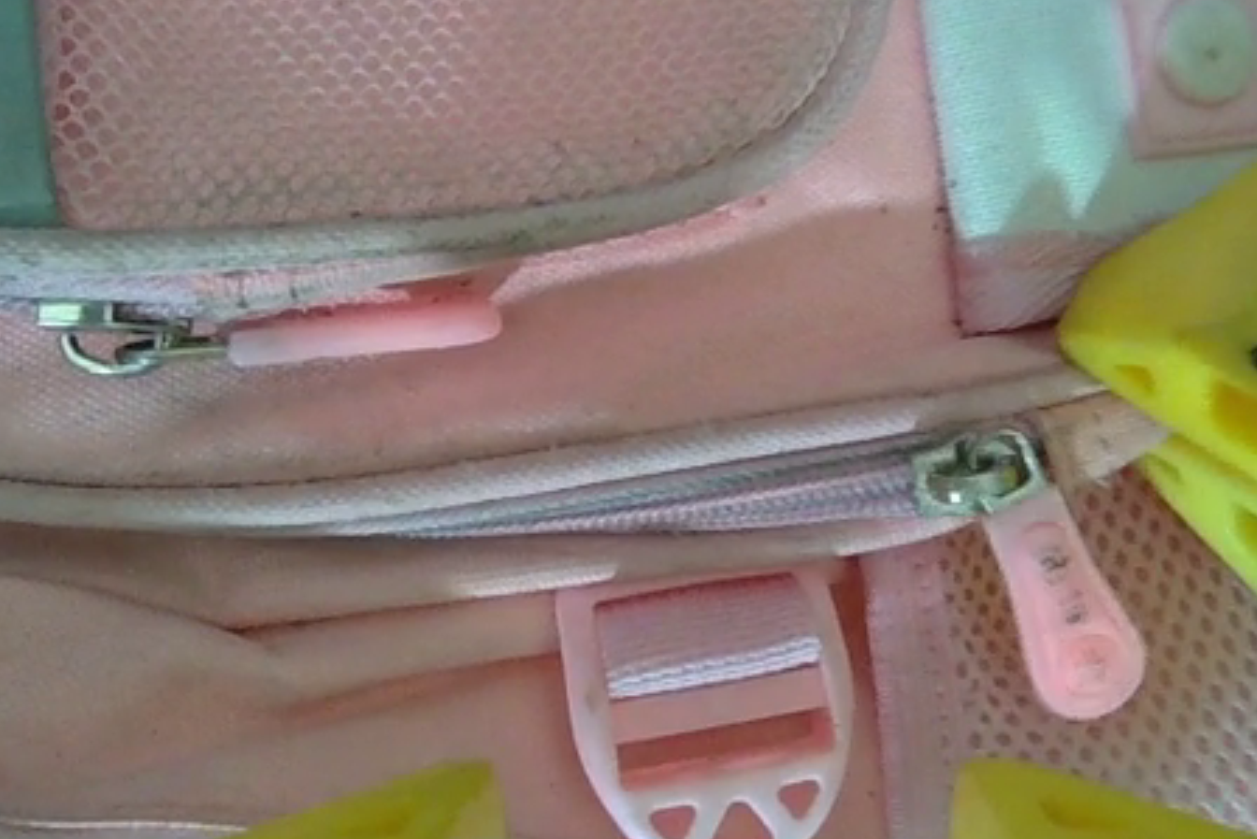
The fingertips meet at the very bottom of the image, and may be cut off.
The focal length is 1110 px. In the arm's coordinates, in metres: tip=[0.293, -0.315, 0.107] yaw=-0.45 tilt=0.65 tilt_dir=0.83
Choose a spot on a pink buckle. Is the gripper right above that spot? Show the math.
Pink buckle: pixel (711, 688)
Where the gripper would land: (675, 774)
Gap right in the picture ≈ 0.004 m
Gap up in the picture ≈ 0.010 m
Picture right, in the arm's axes = (cos(yaw), sin(yaw)) = (cos(-0.45), sin(-0.45)) = (0.900, -0.435)
Picture up, in the arm's axes = (-sin(yaw), cos(yaw)) = (0.435, 0.900)
Move = gap right * picture right + gap up * picture up = 0.004 * (0.900, -0.435) + 0.010 * (0.435, 0.900) = (0.008, 0.007) m
Goal = tip + move = (0.293, -0.315) + (0.008, 0.007) = (0.301, -0.308) m
Distance to move = sqrt(0.008^2 + 0.007^2) = 0.011 m
Lined up (within 0.02 m)? 0.011 < 0.02, so yes
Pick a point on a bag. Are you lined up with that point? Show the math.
Bag: pixel (416, 276)
Where the gripper would land: (675, 774)
Gap right in the picture ≈ -0.027 m
Gap up in the picture ≈ 0.052 m
Picture right, in the arm's axes = (cos(yaw), sin(yaw)) = (cos(-0.45), sin(-0.45)) = (0.900, -0.435)
Picture up, in the arm's axes = (-sin(yaw), cos(yaw)) = (0.435, 0.900)
Move = gap right * picture right + gap up * picture up = -0.027 * (0.900, -0.435) + 0.052 * (0.435, 0.900) = (-0.002, 0.059) m
Goal = tip + move = (0.293, -0.315) + (-0.002, 0.059) = (0.291, -0.256) m
Distance to move = sqrt((-0.002)^2 + 0.059^2) = 0.059 m
Lined up (within 0.02 m)? 0.059 >= 0.02, so no
